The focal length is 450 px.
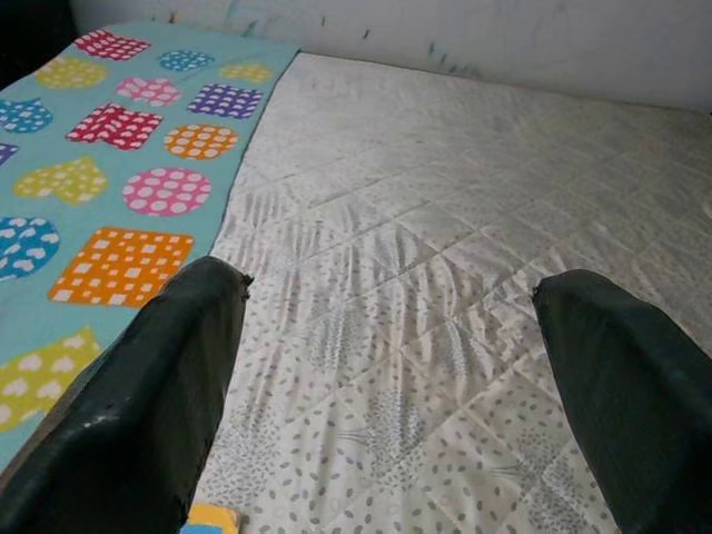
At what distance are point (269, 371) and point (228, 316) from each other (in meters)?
0.414

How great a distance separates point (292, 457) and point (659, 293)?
584 millimetres

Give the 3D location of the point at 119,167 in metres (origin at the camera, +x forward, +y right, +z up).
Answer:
(0.716, -0.376, 0.148)

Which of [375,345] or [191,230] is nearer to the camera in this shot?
[375,345]

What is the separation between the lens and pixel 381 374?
1.633ft

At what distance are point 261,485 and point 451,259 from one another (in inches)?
15.55

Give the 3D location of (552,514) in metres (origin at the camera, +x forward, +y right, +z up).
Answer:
(0.410, 0.178, -0.231)

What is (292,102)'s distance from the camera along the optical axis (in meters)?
0.968

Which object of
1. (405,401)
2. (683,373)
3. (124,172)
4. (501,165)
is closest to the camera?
(683,373)

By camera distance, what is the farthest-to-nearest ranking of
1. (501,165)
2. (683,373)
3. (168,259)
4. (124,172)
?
(501,165) → (124,172) → (168,259) → (683,373)

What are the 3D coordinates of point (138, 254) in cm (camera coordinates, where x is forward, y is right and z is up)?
(58.6, -28.3, 0.9)

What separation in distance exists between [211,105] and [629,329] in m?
0.954

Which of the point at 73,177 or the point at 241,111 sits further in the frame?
the point at 241,111

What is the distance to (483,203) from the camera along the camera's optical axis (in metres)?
0.783

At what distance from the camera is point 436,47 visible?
121.8cm

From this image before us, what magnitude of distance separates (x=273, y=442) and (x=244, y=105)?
715 mm

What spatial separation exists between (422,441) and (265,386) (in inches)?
6.61

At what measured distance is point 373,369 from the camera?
0.500 metres

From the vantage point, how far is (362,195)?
0.749 meters

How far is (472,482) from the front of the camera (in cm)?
42.1

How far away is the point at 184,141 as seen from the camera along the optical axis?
795mm

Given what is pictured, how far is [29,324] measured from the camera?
1.597ft

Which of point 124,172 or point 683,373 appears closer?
point 683,373
